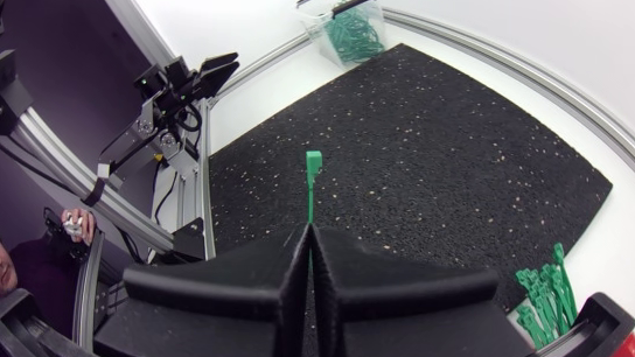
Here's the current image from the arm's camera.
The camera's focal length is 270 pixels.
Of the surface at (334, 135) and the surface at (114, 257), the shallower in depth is the surface at (334, 135).
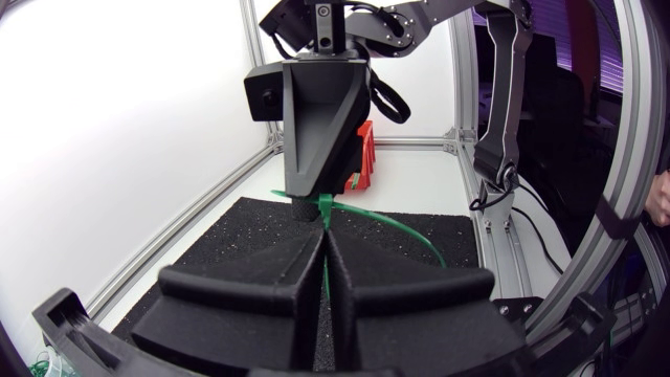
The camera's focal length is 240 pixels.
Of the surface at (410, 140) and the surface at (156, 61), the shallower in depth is the surface at (156, 61).
